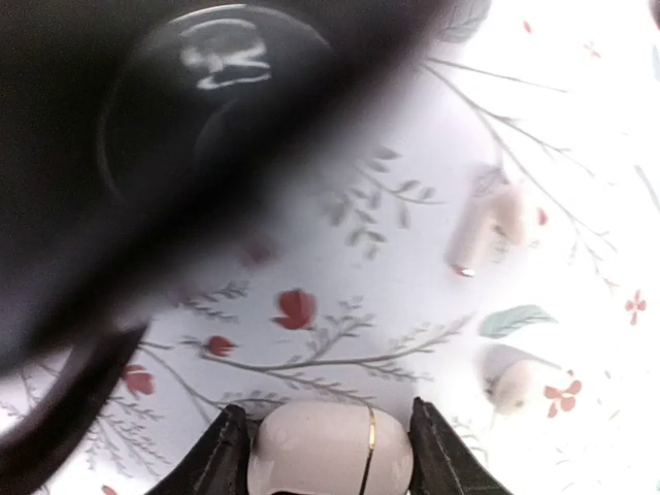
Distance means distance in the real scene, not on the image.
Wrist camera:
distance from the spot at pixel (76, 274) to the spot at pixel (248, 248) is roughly 6.0 cm
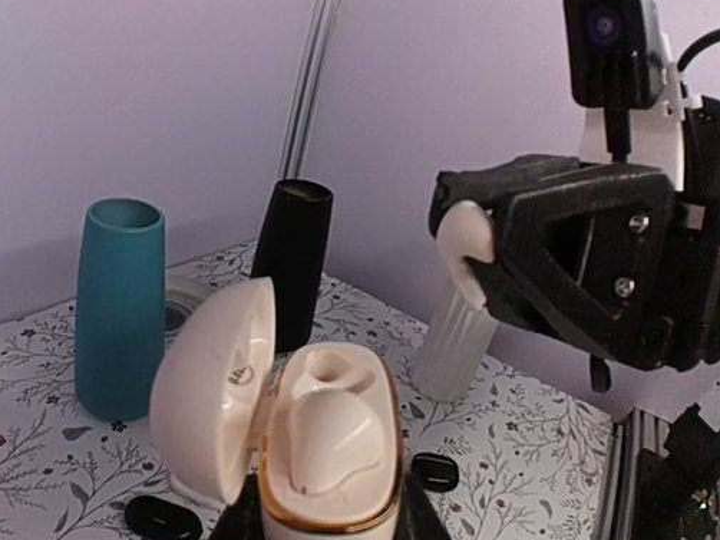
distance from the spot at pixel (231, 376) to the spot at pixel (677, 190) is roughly 17.6 cm
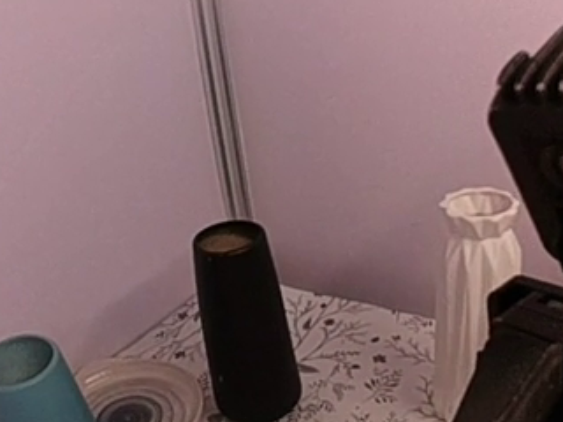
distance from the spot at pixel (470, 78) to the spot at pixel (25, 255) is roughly 55.0 cm
